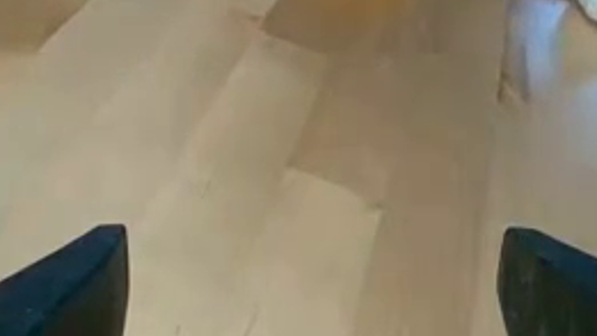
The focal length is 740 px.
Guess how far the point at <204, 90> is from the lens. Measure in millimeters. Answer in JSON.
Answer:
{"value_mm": 383}
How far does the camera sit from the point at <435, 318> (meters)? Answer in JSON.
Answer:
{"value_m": 0.31}
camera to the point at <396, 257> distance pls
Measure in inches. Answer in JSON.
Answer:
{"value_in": 13}
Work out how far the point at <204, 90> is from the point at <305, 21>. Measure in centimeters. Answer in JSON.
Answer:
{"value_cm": 10}
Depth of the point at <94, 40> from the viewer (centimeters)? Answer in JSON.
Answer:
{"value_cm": 39}
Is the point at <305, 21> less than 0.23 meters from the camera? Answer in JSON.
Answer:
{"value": false}
